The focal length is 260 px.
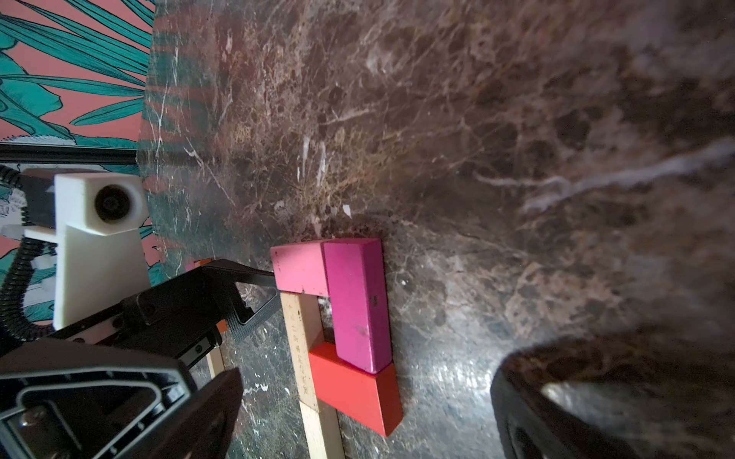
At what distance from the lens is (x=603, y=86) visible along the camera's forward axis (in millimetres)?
66

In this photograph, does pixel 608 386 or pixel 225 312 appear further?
pixel 225 312

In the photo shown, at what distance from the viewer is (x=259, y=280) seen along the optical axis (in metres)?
0.196

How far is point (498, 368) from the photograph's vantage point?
0.302ft

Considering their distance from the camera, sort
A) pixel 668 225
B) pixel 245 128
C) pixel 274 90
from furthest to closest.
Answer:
pixel 245 128
pixel 274 90
pixel 668 225

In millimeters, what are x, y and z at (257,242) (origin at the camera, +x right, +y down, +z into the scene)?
(-96, 6, 231)

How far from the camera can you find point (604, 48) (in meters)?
0.065

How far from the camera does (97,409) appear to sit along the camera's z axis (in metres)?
0.120

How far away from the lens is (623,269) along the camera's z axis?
0.226 feet

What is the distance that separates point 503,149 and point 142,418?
175 millimetres

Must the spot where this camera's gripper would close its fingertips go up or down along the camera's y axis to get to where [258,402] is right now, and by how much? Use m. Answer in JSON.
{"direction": "down", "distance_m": 0.130}

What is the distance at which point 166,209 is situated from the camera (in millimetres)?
504

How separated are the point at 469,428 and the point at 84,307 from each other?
0.220m

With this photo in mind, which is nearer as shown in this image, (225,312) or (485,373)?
(485,373)

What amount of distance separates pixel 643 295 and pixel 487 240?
0.040 metres

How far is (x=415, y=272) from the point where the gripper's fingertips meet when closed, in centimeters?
4.7

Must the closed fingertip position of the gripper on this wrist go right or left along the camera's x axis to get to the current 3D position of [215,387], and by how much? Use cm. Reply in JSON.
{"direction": "left", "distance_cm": 4.7}

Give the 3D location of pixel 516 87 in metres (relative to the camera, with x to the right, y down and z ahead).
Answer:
(0.047, -0.043, 0.079)

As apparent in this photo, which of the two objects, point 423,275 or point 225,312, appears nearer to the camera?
point 423,275

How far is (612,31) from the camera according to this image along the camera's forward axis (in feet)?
0.209

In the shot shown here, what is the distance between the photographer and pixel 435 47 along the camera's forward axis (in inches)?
3.71

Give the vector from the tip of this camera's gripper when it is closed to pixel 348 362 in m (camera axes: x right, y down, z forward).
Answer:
(-0.009, 0.014, 0.046)

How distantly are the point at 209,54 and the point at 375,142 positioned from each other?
223mm

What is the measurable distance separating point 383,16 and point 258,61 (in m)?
0.113

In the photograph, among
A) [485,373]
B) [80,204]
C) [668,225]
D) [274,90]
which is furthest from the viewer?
[274,90]

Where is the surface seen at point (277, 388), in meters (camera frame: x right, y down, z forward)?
(-0.084, 0.138, 0.250)

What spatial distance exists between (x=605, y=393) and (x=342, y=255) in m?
0.102
